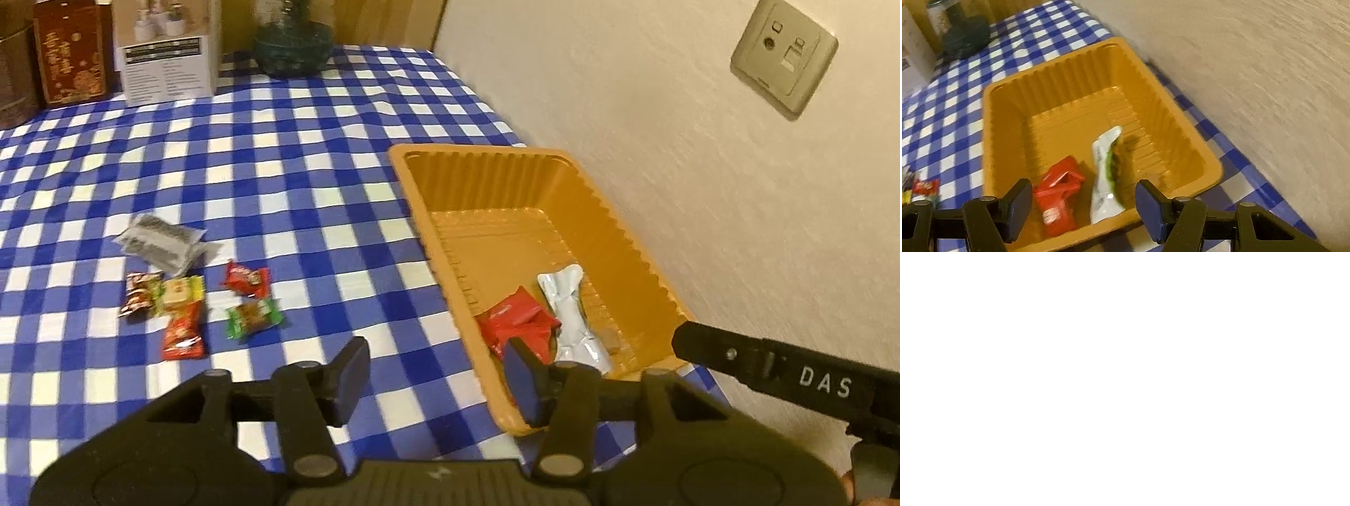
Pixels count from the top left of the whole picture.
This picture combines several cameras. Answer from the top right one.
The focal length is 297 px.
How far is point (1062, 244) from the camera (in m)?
0.223
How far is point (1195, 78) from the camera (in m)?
0.352
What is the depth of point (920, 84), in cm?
63.2
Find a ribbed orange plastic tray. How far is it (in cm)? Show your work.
Location: (1160, 94)
Edge pixels: (982, 184), (1180, 108)
Apparent span = √((1180 − 982)² + (184 − 108)²) = 212 px
Physical span ≈ 22.0 cm
Depth = focal length × physical span / apparent span = 297 × 22.0 / 212 = 30.8 cm
